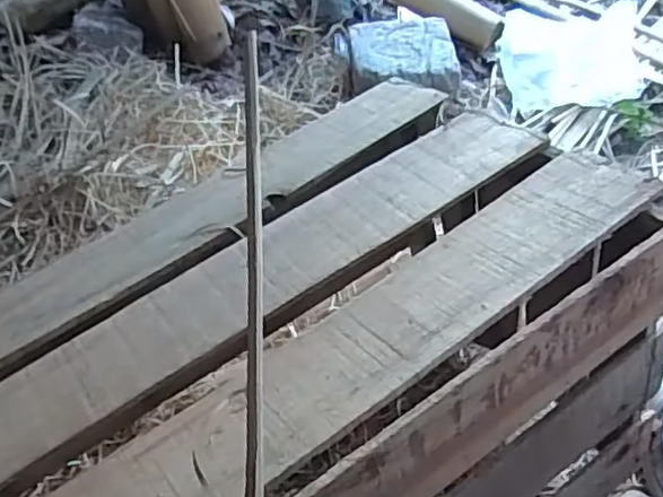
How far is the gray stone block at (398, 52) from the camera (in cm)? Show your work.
Endpoints: (336, 53), (458, 58)
Physical size ≈ 22.7 cm
Apparent size = √((458 - 336)² + (58 - 53)²) = 122 px
Focal length ≈ 680 px
Distance from the camera = focal length · physical size / apparent size = 680 · 22.7 / 122 = 126.5 cm
